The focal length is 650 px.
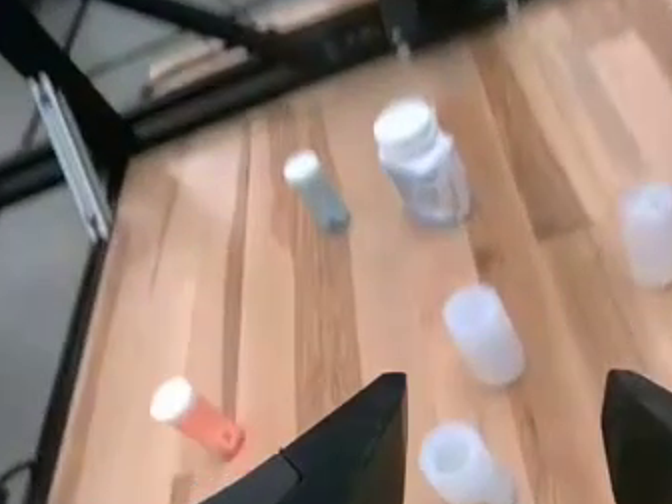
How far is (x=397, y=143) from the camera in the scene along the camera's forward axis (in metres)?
0.421

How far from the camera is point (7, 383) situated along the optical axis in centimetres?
57.0

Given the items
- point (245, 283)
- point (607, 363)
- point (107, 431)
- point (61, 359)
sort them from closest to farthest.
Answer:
1. point (607, 363)
2. point (107, 431)
3. point (245, 283)
4. point (61, 359)

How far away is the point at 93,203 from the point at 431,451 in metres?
0.474

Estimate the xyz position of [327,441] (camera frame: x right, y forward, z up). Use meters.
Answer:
(-0.001, 0.078, -0.023)

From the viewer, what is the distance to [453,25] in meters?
0.614

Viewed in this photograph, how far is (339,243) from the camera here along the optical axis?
50.2 centimetres

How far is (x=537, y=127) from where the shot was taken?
0.489 meters

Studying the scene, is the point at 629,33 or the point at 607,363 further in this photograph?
the point at 629,33

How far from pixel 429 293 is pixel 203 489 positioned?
7.43 inches

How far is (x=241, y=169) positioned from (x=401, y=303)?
0.257m

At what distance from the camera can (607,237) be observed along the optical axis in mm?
395

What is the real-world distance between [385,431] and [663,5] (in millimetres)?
559

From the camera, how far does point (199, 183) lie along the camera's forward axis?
0.643 meters

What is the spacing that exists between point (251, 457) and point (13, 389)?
256 mm

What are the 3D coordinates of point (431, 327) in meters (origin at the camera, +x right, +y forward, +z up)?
(0.062, 0.413, -0.048)

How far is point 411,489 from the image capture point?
34.9 centimetres

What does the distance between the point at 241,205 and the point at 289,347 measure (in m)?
0.178

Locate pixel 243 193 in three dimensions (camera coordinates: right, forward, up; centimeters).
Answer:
(-7.9, 60.1, 5.1)

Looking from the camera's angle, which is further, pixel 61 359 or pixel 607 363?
pixel 61 359

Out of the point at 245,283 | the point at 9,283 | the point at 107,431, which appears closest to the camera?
the point at 107,431

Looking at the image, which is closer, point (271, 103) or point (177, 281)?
point (177, 281)

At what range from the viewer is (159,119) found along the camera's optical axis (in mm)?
724
